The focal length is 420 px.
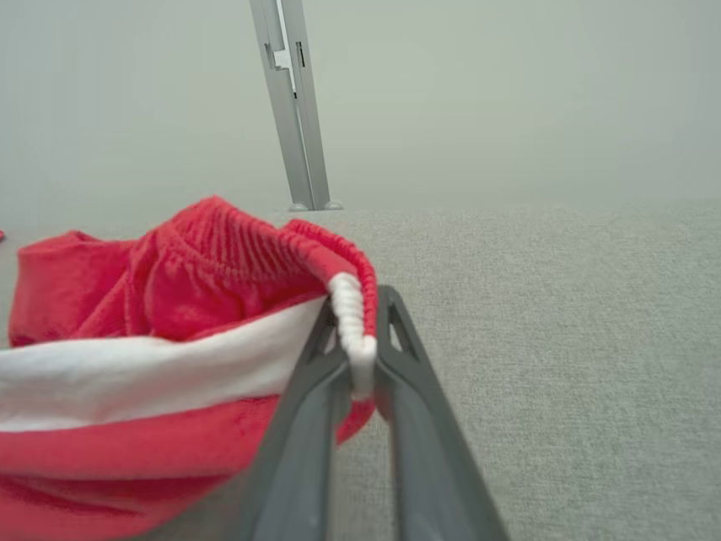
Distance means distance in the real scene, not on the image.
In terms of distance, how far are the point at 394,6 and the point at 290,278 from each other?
0.60 metres

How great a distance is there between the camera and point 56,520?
12.7cm

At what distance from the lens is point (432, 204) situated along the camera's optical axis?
735 millimetres

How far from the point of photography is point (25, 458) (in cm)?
11.2

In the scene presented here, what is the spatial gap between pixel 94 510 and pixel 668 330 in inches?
11.42

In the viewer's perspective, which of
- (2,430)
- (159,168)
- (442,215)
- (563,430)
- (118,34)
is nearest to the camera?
(2,430)

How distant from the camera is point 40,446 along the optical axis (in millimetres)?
112

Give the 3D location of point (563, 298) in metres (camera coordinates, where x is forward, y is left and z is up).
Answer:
(0.273, -0.132, -0.018)

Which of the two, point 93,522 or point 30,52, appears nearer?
point 93,522

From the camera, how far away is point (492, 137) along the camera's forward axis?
0.66 meters

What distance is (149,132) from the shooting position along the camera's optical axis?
2.374 feet

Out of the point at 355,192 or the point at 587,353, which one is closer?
the point at 587,353

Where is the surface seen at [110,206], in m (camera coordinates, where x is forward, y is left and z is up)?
(0.821, 0.507, 0.130)

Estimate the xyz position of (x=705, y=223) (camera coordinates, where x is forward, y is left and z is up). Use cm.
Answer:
(35.0, -29.0, 4.0)

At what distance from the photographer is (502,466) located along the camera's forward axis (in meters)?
0.18

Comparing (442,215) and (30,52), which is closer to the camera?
(442,215)

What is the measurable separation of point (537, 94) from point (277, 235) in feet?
2.08

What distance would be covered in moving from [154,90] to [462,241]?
2.011 ft

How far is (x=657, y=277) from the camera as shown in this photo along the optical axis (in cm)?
28.5

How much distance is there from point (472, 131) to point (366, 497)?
59.9 centimetres

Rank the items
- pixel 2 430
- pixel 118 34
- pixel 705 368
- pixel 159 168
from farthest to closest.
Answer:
pixel 159 168, pixel 118 34, pixel 705 368, pixel 2 430

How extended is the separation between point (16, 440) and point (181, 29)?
0.69 metres

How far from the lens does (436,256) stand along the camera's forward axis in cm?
32.9
